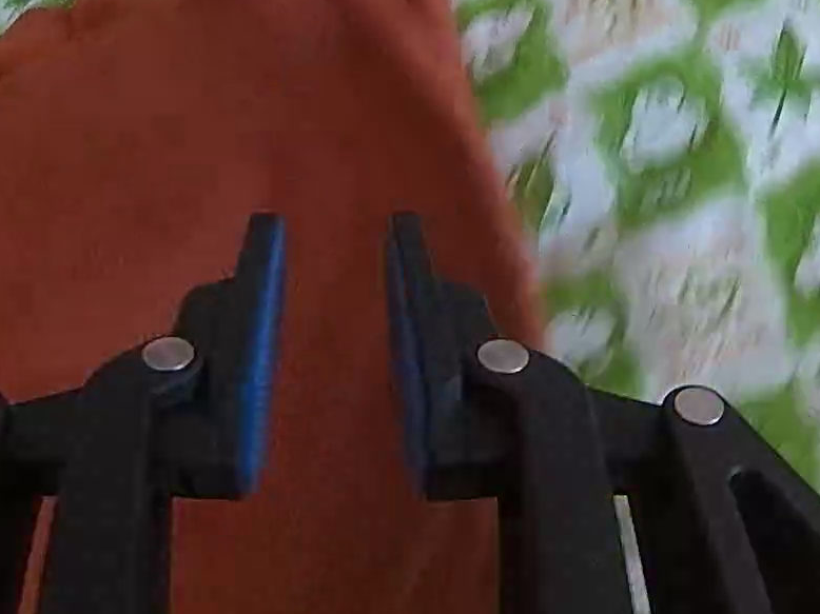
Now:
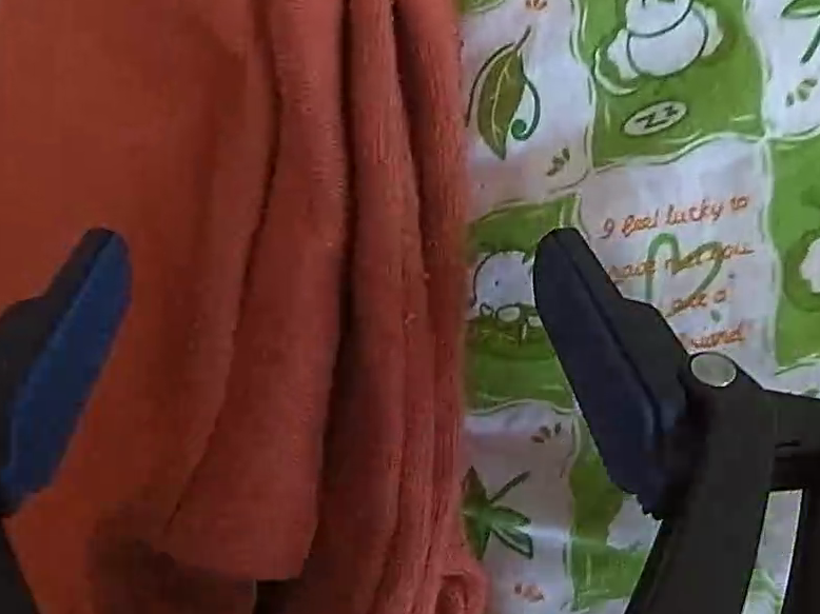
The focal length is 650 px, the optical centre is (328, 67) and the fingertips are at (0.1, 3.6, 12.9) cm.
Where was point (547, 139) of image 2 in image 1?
[579, 219]
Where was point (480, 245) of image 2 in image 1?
[544, 311]
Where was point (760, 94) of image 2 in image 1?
[742, 162]
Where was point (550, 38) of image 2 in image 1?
[572, 142]
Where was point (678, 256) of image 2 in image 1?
[703, 287]
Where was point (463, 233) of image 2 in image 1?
[529, 301]
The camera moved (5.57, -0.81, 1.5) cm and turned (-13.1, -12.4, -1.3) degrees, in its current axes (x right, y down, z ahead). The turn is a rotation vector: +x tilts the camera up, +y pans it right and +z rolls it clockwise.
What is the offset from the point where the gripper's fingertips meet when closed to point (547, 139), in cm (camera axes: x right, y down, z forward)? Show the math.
In image 1: (579, 219)
Lens distortion: noticeable, but triangulation still works here
Without the rotation = (579, 219) rotated by (13.1, 12.4, 1.3) degrees = (746, 83)
Disparity in x = 746 − 547 = 199 px
Pixels from centre = 746 − 328 = 418 px
Depth = (focal length × move right − pixels from centre × move ahead) ÷ disparity = (650 × 5.57 − 418 × 1.5) ÷ 199 = (3620.5 − 627) ÷ 199 = 2993.5 ÷ 199 = 15.0 cm
Right of the camera ≈ 5.3 cm
Down from the camera ≈ 1.7 cm
From the fingertips = (right, down, depth) − fingertips = (5.3, 1.7, 15.0) − (0.1, 3.6, 12.9) = (5.2, -1.9, 2.1) cm
Between the fingers? no
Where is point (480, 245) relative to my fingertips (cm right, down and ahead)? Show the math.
In image 1: (544, 311)
Lens distortion: noticeable, but triangulation still works here
Without the rotation = (544, 311) rotated by (13.1, 12.4, 1.3) degrees = (692, 174)
Disparity in x = 692 − 480 = 212 px
Pixels from centre = 692 − 328 = 364 px
Depth = (focal length × move right − pixels from centre × move ahead) ÷ disparity = (650 × 5.57 − 364 × 1.5) ÷ 212 = (3620.5 − 546) ÷ 212 = 3074.5 ÷ 212 = 14.5 cm
Right of the camera ≈ 3.5 cm
Down from the camera ≈ 4.2 cm
From the fingertips = (right, down, depth) − fingertips = (3.5, 4.2, 14.5) − (0.1, 3.6, 12.9) = (3.4, 0.6, 1.6) cm
Between the fingers? maybe
